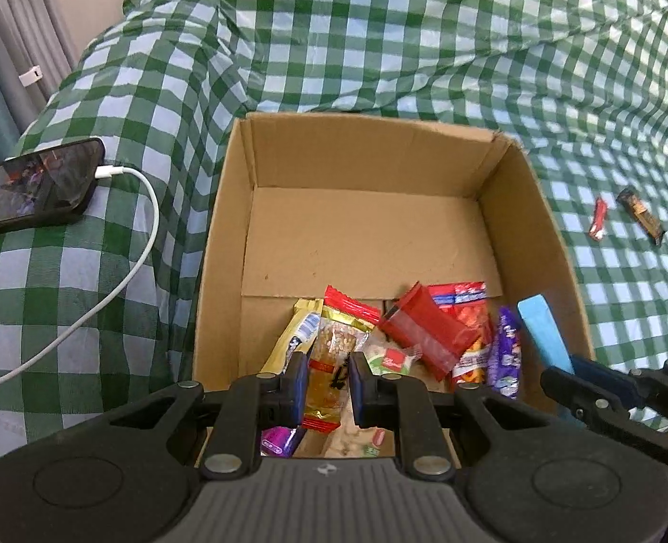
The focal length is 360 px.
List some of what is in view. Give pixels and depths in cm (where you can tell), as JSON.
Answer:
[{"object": "purple wrapper", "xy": [507, 352], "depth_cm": 27.4}, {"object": "white charging cable", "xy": [138, 264]}, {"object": "open cardboard box", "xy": [368, 166], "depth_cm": 35.1}, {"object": "black phone", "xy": [30, 189], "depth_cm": 19.2}, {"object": "red pouch", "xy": [423, 332], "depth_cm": 29.5}]

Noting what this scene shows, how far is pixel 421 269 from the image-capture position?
346mm

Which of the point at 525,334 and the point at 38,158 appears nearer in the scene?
the point at 38,158

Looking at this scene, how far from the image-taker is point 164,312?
29.0 centimetres

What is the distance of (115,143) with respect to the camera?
0.818 ft

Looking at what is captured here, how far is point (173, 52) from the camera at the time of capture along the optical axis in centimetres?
33.2

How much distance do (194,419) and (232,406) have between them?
13 millimetres

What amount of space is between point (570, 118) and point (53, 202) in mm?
785

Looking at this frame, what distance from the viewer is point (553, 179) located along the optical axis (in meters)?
0.46

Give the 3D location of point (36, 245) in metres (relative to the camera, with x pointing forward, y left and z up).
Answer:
(0.186, 0.211, 0.019)

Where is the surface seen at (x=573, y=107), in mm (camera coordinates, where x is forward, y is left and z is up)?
(529, -477, 325)

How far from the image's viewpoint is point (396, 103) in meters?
0.49

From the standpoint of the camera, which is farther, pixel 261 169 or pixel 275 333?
pixel 261 169

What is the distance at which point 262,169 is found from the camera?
13.75 inches

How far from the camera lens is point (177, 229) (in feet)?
1.11

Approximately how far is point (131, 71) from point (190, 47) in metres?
0.10

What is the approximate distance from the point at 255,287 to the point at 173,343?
9.7 cm

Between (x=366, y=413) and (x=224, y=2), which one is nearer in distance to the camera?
(x=366, y=413)
